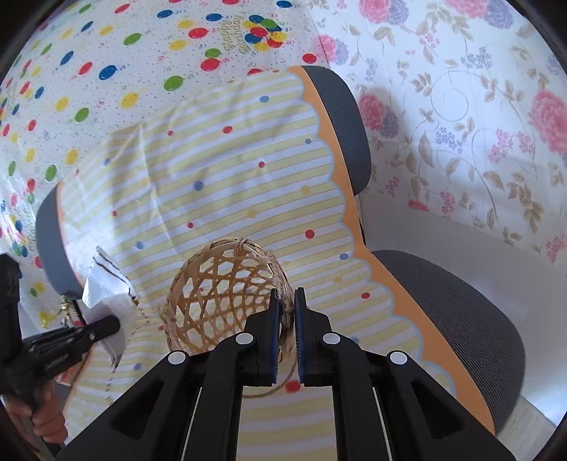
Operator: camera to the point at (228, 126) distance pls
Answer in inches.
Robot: 11.6
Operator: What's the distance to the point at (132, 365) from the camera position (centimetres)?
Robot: 22.5
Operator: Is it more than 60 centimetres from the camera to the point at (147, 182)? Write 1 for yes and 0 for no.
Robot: 0
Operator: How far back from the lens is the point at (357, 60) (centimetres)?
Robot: 42.8
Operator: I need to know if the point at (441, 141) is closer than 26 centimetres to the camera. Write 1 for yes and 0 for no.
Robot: 0
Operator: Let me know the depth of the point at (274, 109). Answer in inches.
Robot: 11.7
